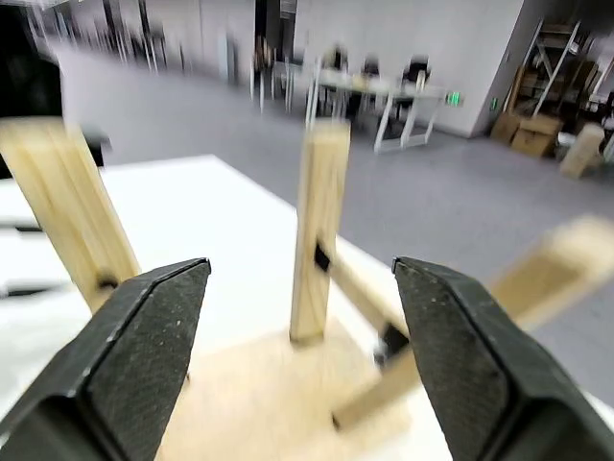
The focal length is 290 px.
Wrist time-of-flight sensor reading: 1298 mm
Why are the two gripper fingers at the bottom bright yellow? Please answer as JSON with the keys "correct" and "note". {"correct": false, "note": "The two gripper fingers are black, not bright yellow."}
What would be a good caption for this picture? A robot gripper reaches toward a partly built wooden frame in a large open room.
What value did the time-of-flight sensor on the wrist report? 1298 mm
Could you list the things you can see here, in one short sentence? There are two black gripper fingers, a pale wooden piece with several posts, a white tabletop, and, in the background, white tables, dark chairs, cardboard boxes and a grey floor.
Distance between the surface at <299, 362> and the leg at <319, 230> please 0.145 m
